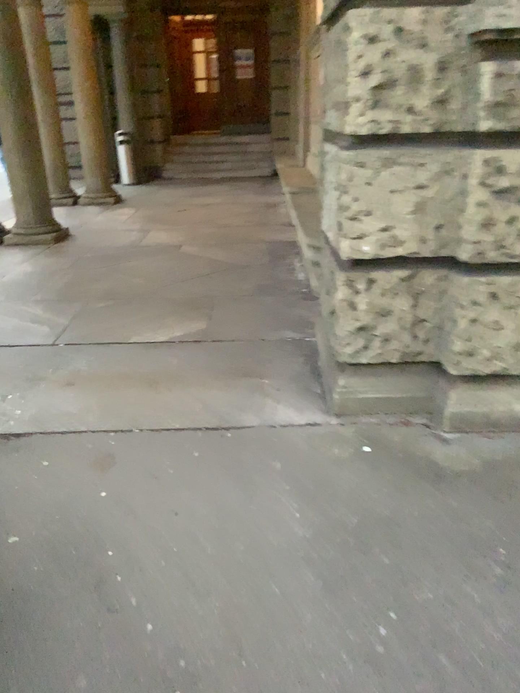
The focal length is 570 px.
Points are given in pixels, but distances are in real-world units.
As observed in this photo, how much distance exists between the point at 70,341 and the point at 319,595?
2.55 m

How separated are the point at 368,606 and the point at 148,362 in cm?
205

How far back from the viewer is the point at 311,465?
2.45m

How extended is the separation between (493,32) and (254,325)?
2289 millimetres

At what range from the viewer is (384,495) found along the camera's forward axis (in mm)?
2250

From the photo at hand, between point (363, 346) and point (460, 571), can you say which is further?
point (363, 346)

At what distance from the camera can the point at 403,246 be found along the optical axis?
98.5 inches

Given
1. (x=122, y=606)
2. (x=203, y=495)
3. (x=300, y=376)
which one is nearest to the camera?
(x=122, y=606)

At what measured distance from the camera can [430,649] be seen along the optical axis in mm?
1615

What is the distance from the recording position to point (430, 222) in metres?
2.45

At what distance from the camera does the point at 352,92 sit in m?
2.29

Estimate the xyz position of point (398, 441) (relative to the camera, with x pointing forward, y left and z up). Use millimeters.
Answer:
(2596, -629, -463)

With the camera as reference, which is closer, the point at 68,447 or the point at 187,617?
the point at 187,617

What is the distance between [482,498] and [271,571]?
34.8 inches

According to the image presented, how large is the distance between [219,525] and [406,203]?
1.51m

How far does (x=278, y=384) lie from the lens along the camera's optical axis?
10.3 ft

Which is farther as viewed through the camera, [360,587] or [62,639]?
[360,587]

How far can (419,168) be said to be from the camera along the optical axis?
7.71ft

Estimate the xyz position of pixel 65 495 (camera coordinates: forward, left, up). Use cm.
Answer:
(230, 77, -63)

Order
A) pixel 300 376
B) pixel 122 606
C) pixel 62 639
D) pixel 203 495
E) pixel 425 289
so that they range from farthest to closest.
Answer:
pixel 300 376
pixel 425 289
pixel 203 495
pixel 122 606
pixel 62 639

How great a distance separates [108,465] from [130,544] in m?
0.51

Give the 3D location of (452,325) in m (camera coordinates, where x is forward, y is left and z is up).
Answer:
(2.58, -0.87, 0.06)

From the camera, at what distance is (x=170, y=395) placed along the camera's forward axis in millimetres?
3045
